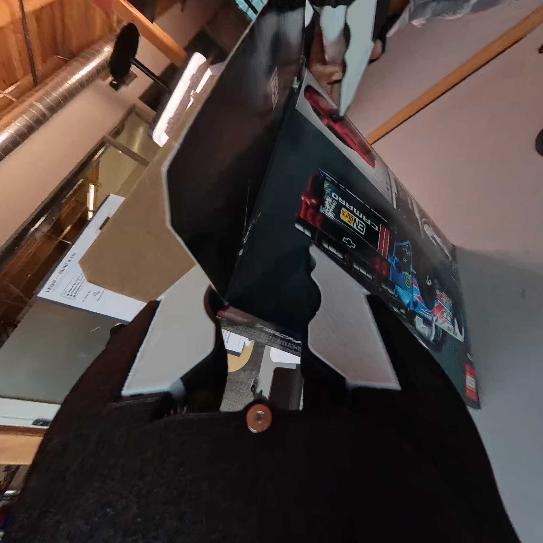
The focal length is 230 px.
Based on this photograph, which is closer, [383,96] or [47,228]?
[383,96]

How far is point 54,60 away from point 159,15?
2765 millimetres

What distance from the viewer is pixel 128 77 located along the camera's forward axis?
4270 mm

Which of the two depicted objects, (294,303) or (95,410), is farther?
(294,303)

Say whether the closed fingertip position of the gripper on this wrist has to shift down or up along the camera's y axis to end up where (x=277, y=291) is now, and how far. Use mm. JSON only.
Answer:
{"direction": "down", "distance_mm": 25}

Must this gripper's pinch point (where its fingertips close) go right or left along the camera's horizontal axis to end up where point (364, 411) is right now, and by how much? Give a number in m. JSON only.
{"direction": "right", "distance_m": 0.024}

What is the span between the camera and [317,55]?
9.17 inches

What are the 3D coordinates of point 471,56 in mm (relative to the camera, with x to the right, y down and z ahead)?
(456, -491, 519)

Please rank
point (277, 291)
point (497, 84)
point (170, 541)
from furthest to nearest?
point (497, 84), point (277, 291), point (170, 541)

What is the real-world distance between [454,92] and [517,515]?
787 millimetres

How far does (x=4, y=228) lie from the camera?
2730 mm

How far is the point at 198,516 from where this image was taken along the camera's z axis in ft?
0.127

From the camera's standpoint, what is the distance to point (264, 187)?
5.25 inches

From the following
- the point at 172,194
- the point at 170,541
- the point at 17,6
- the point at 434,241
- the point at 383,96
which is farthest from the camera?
the point at 17,6

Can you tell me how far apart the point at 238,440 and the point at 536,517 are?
1.287 feet

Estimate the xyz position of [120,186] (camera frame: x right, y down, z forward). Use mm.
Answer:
(-2717, -1528, 4110)

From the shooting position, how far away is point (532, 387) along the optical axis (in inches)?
10.53

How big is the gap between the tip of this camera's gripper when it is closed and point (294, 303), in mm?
44

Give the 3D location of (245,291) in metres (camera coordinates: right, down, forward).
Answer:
(-0.012, 0.010, 0.108)

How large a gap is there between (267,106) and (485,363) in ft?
1.328

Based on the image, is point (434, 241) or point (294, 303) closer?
point (294, 303)

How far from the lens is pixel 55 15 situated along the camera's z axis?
10.342 feet

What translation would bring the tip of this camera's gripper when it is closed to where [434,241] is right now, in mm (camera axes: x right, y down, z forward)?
(224, -26, 161)

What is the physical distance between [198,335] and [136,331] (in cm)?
2.1

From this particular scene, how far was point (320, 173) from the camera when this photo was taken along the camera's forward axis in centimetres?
17.2

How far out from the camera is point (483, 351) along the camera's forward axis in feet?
1.032

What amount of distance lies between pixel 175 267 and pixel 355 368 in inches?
4.43
